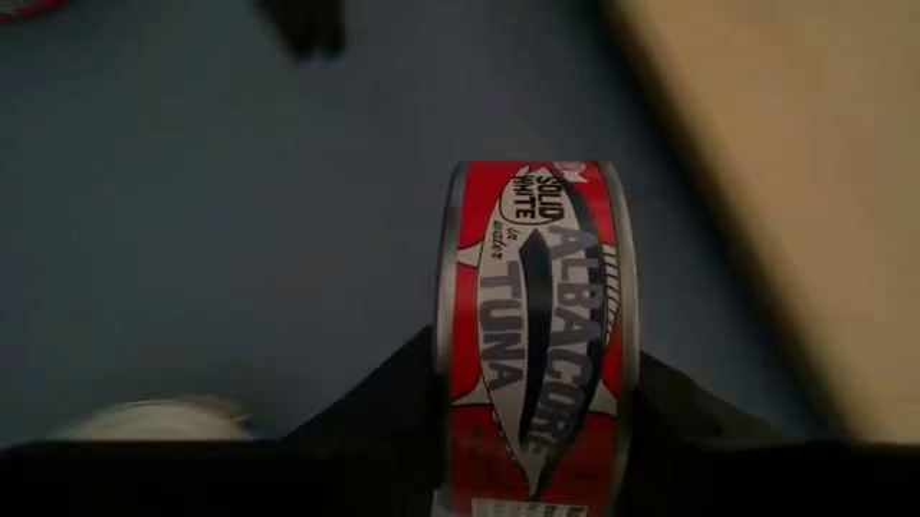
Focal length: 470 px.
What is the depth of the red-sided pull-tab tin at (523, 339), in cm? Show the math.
True size ≈ 3.4 cm
Opposite edges: (436, 339), (637, 339)
Apparent size = 637 − 436 = 201 px
Depth = focal length × true size / apparent size = 470 × 3.4 / 201 = 8.0 cm
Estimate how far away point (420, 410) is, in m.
0.07
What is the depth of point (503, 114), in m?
0.23
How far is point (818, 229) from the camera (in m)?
0.19
